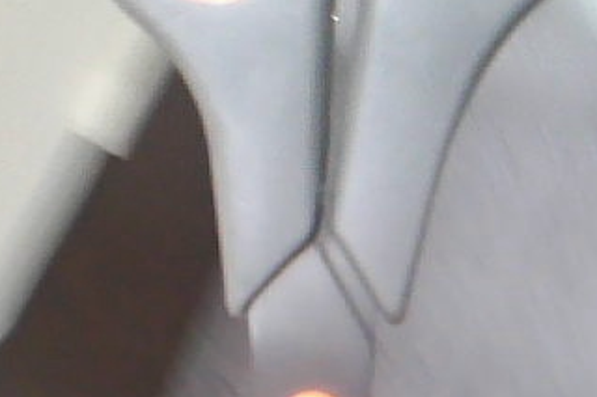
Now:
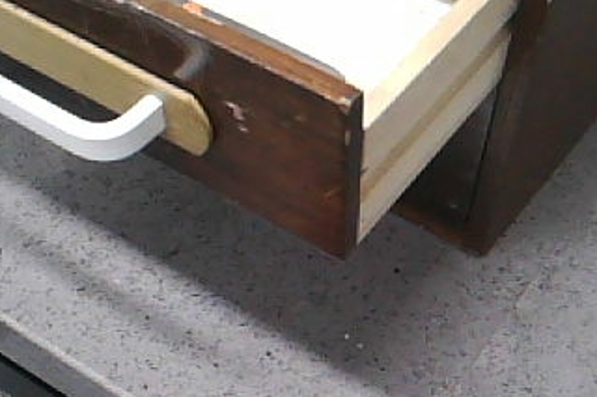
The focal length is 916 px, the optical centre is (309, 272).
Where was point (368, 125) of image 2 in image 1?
out of view
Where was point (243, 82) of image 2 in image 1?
out of view
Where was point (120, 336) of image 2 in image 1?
out of view
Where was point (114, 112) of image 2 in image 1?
out of view
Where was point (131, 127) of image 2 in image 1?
out of view
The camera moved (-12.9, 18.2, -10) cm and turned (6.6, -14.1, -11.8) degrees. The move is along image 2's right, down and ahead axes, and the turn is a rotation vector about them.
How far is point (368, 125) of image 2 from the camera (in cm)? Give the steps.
Match in image 1: out of view, so can't triangulate
Estimated depth ~ 29.5 cm
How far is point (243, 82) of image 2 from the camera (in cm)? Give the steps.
Match in image 1: out of view, so can't triangulate
Estimated depth ~ 30.0 cm
